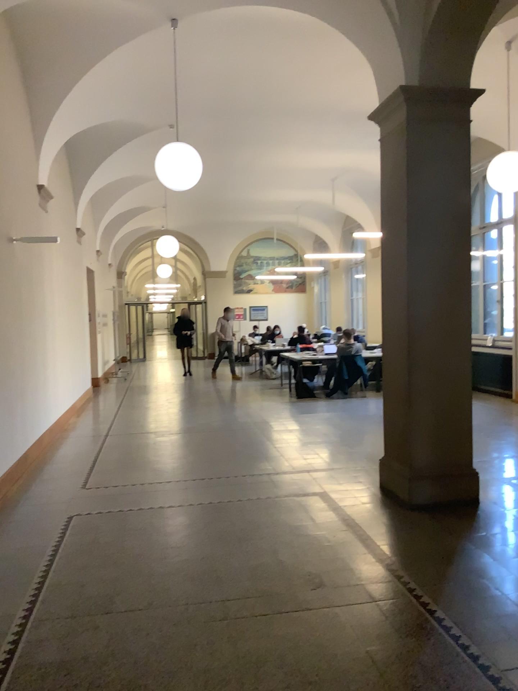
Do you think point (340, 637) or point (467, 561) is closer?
point (340, 637)

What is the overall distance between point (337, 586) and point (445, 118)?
350 centimetres

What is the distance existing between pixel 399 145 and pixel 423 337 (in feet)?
5.12

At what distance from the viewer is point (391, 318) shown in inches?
191

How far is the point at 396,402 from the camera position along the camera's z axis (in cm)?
487

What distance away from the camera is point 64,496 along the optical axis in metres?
4.93

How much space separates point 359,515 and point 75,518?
7.14ft

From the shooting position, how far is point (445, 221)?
4.47 metres

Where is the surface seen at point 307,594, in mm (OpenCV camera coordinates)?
(274, 1408, 3150)

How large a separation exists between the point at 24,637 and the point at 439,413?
10.7ft

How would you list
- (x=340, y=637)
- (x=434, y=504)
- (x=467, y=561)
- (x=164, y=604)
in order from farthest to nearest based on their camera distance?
(x=434, y=504) → (x=467, y=561) → (x=164, y=604) → (x=340, y=637)

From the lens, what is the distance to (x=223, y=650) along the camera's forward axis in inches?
104

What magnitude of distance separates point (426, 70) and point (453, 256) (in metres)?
1.46

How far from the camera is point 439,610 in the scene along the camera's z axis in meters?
2.96

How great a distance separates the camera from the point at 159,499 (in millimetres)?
4809

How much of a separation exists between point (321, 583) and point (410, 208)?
9.44 ft

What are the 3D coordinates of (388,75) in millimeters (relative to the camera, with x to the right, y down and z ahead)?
(1090, -2187, 4773)

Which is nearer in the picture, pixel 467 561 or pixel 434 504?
pixel 467 561

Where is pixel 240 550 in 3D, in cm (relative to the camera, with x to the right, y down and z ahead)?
(-12, 139, 375)

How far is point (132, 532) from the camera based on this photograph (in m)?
4.11

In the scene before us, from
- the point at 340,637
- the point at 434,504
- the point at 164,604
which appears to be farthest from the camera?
the point at 434,504

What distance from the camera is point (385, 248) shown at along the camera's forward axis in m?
4.87
